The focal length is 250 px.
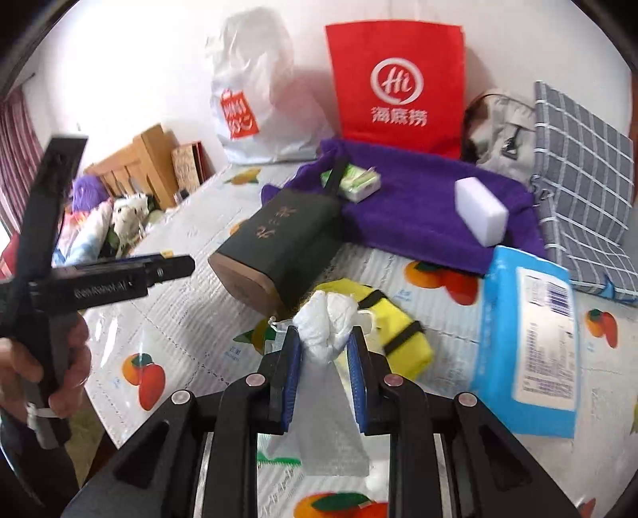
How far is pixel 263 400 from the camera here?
0.069 metres

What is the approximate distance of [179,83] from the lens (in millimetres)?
525

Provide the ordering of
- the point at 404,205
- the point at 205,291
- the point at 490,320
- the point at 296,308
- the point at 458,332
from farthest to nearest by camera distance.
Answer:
the point at 404,205 > the point at 205,291 > the point at 296,308 > the point at 458,332 > the point at 490,320

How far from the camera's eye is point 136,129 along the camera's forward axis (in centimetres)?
73.6

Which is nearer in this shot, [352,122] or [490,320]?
[490,320]

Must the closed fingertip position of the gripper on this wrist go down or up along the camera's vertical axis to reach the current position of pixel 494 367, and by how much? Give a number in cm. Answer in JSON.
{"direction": "down", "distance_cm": 2.5}

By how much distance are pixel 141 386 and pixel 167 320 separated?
0.086 meters

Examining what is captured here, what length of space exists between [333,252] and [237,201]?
0.224 meters

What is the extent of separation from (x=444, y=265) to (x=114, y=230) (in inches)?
44.31

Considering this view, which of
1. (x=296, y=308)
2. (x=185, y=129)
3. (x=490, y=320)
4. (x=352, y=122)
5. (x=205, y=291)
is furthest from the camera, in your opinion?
(x=185, y=129)

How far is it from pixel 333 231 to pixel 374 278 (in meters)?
0.063

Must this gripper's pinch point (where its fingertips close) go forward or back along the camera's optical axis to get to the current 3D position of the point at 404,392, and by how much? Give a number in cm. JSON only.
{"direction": "back", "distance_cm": 6.2}

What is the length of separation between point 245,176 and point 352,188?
0.243 metres

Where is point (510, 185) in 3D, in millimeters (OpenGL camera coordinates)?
(291, 135, -285)

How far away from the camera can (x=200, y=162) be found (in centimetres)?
73.5

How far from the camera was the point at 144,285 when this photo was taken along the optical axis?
11.6 cm

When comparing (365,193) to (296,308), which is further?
(365,193)

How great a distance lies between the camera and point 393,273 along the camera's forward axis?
248 millimetres

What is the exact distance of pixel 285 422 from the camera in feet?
0.202

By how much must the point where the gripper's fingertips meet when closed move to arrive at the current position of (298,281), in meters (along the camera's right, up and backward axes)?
(-0.024, 0.027, -0.091)

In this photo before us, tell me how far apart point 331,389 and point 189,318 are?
20.6 cm

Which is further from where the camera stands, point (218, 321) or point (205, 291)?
point (205, 291)

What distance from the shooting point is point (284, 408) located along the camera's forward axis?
2.58 inches

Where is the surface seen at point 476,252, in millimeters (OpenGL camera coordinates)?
(149, 18, -207)

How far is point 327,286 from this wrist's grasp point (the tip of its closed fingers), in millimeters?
91

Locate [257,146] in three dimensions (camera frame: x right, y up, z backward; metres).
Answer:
(-0.128, 0.239, -0.418)

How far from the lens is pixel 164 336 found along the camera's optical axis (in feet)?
0.751
